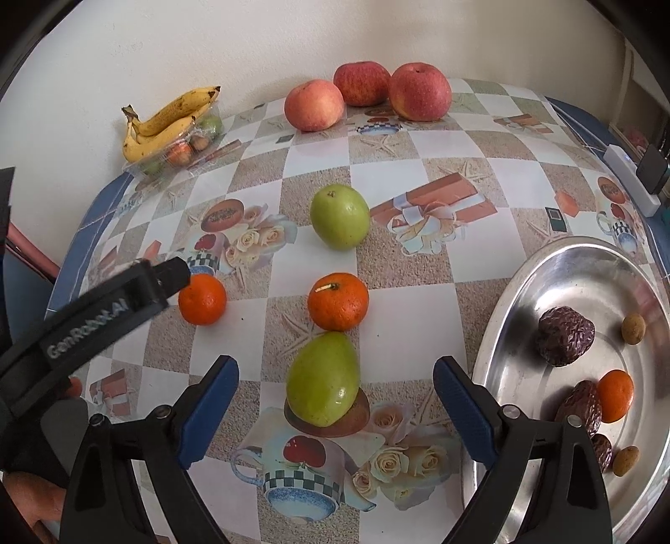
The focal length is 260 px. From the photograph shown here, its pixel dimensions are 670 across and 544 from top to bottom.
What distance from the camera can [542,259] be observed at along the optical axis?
4.67 inches

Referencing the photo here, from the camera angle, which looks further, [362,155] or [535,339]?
[362,155]

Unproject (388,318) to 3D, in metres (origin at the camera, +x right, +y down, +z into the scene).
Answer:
(0.035, 0.019, 0.161)

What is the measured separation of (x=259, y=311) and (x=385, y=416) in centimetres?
11.3

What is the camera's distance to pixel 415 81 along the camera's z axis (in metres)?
0.200

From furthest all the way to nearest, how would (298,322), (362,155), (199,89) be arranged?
(199,89)
(362,155)
(298,322)

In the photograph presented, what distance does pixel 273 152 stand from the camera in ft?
0.867

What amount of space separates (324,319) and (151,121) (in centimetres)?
44.3

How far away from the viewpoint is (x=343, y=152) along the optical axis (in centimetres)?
23.2

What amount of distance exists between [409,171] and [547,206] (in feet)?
0.441

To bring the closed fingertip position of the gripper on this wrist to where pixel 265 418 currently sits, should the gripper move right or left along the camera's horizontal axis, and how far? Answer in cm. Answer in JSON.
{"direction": "left", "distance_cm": 4.6}

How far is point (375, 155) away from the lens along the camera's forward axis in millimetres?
221

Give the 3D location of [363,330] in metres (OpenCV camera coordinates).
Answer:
(0.019, 0.027, 0.161)

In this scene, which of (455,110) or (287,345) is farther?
(455,110)

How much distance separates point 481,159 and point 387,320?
18.1 centimetres

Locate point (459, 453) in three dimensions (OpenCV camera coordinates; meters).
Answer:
(0.074, 0.097, 0.114)

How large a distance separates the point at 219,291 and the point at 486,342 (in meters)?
0.175

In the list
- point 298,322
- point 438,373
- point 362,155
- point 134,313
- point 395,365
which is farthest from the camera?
point 362,155

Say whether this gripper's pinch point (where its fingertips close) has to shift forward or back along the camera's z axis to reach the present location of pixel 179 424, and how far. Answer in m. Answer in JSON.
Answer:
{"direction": "back", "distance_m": 0.067}

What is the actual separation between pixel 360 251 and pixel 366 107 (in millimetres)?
243

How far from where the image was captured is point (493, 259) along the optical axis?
160 millimetres

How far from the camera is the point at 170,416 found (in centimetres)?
6.4

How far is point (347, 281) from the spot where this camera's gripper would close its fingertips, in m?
0.045

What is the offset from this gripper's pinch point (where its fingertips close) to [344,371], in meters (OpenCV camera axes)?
(0.004, 0.005, -0.005)

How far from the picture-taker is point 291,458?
5.23 inches

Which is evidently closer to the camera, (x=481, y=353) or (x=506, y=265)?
(x=481, y=353)

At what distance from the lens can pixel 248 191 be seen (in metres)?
0.242
